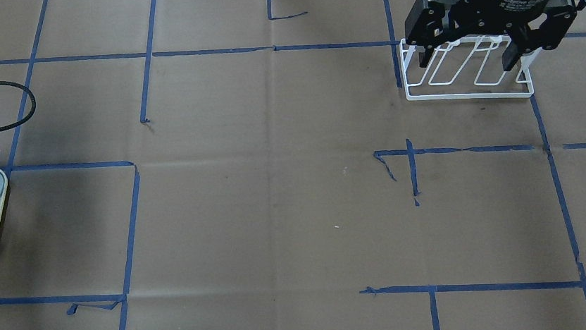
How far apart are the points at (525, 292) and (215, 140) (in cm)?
57.1
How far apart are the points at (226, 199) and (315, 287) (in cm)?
21.3
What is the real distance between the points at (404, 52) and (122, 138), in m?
0.56
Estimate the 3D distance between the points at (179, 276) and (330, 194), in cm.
28.8
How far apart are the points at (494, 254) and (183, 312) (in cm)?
50.9
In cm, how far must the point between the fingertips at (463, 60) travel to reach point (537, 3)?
14.1
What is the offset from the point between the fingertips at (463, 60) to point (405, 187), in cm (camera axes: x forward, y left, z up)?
28.8, -1.8, -15.7
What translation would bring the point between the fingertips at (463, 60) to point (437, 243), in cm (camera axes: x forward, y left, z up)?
24.7, -5.8, -24.6
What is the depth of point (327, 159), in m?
0.87
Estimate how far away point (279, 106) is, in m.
0.93
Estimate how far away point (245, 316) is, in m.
0.77
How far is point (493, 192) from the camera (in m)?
0.83
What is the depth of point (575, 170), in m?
0.84
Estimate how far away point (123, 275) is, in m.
0.81
